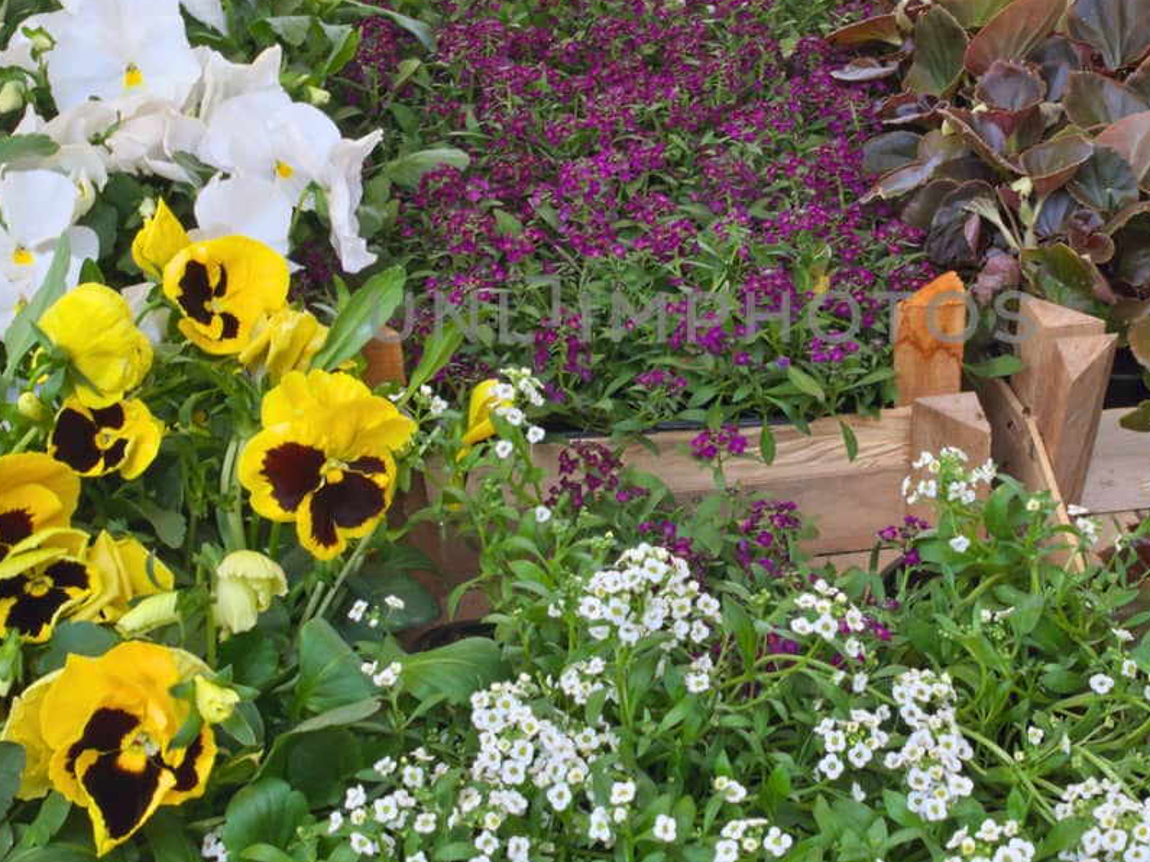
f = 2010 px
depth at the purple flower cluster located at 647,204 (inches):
40.7
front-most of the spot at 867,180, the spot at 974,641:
spot at 974,641
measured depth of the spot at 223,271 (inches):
31.7
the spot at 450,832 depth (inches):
28.7
